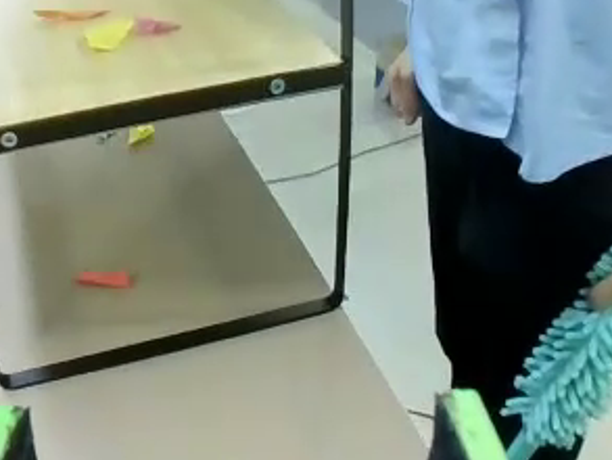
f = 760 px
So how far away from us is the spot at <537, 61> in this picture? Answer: ~54.8 centimeters.
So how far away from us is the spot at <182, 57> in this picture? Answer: ~37.1 centimeters.
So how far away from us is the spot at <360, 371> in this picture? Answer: ~41.9 centimeters.
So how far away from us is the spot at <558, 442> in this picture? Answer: ~65.4 centimeters.
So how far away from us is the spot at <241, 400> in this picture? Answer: ~40.1 centimeters.
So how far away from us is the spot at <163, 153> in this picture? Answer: ~60.5 centimeters.
